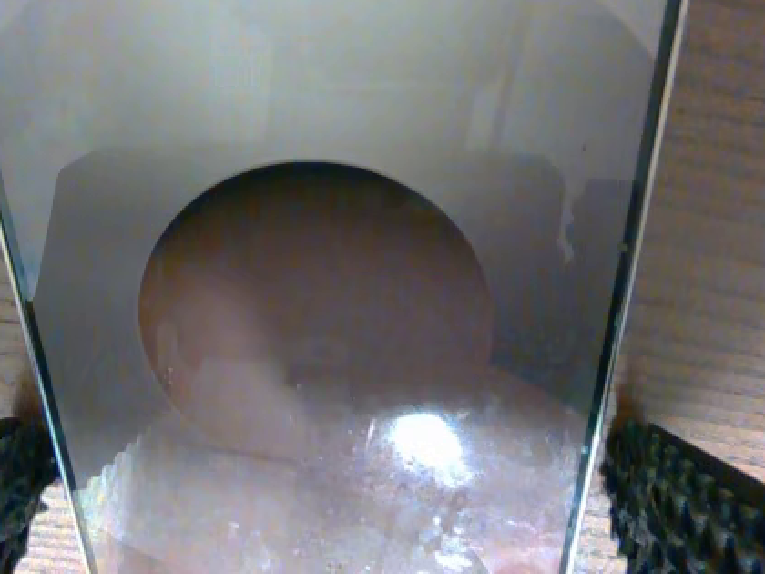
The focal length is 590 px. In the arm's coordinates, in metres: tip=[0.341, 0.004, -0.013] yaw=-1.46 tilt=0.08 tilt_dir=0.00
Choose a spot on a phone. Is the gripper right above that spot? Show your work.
Phone: at (319, 112)
Spot straight below the gripper: (325, 456)
Offset right in the picture ≈ -0.001 m
Offset up in the picture ≈ 0.055 m
Picture right, in the arm's axes = (cos(yaw), sin(yaw)) = (cos(-1.46), sin(-1.46)) = (0.111, -0.994)
Picture up, in the arm's axes = (-sin(yaw), cos(yaw)) = (0.994, 0.111)
Move = offset right * picture right + offset up * picture up = -0.001 * (0.111, -0.994) + 0.055 * (0.994, 0.111) = (0.055, 0.007) m
Goal = tip + move = (0.341, 0.004) + (0.055, 0.007) = (0.396, 0.011) m
Length of the move = sqrt(0.055^2 + 0.007^2) = 0.055 m
Lined up (within 0.02 m)? 0.055 >= 0.02, so no
